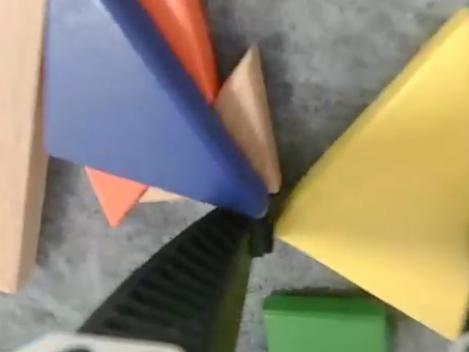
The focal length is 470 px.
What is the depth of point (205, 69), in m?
0.099
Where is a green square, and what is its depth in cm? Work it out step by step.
Location: (328, 332)
Edges: (266, 332), (387, 332)
Size in the image = 387 - 266 = 121 px
Real size: about 3.5 cm
Depth = focal length * real size / size in the image = 470 * 3.5 / 121 = 13.6 cm
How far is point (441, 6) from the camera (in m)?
0.092
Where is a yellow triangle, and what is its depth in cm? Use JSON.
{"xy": [381, 210], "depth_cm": 11.3}
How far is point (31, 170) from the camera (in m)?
0.116
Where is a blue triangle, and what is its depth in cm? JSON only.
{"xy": [128, 115], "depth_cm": 9.7}
